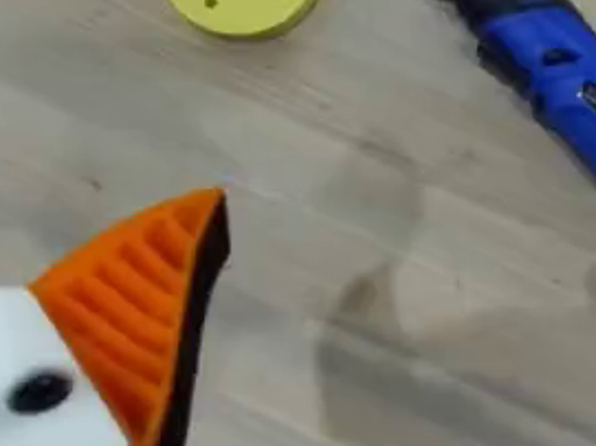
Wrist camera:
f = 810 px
(1) In three-dimensional space, how far apart are the blue utility knife at (x=570, y=71) and point (x=269, y=179) (millimeters)? Reply in plain English.
Solution: Somewhere around 169 millimetres.
(2) How much is the distance from point (x=454, y=438) to point (x=394, y=328) (millimeters)? Reply in plain English.
Solution: Approximately 64 millimetres.
(3) I want to know how far the blue utility knife at (x=570, y=71) is from the camera. In millimeters, please. Reply in plain English.
Solution: I'd say 388 millimetres.
(4) Is point (x=60, y=86) nearer than 200 millimetres to the camera or not?
Solution: nope
(5) how far is point (x=60, y=86) from point (x=135, y=117) in real life
In millimeters, please. Reply in plain English.
Solution: They're about 45 millimetres apart.
(6) Depth to point (x=458, y=363), please. In millimeters, please. Reply in plain English.
Solution: 420 millimetres from the camera.
